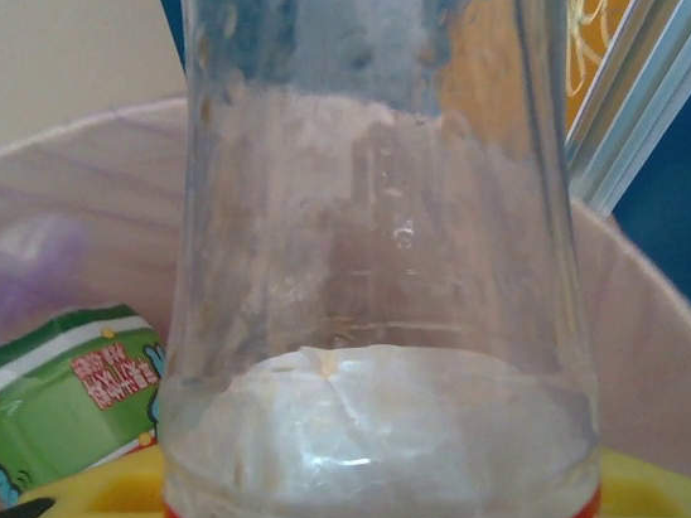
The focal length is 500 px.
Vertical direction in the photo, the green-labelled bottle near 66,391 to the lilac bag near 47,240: up.
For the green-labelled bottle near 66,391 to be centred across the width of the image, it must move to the right.
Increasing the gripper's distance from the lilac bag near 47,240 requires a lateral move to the right.
